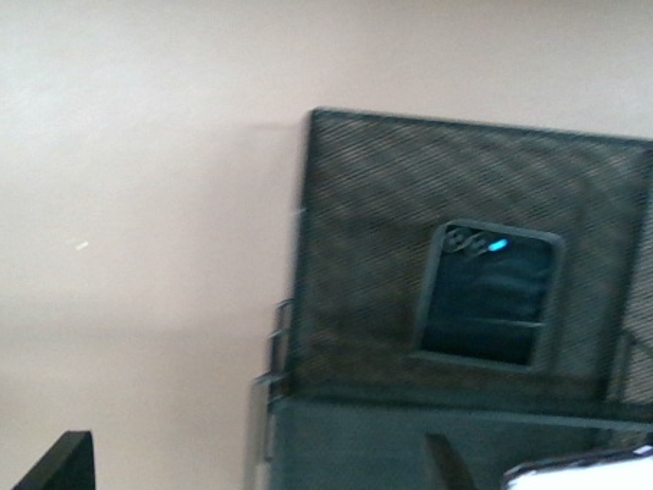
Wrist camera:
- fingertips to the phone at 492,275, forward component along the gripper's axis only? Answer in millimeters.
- That'd be 162 mm.
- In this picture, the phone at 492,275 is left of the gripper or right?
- Going by the photo, right.
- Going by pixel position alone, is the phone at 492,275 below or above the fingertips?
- The phone at 492,275 appears above the fingertips in the image.
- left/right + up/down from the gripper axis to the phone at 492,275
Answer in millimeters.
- Move 124 mm right and 23 mm up.
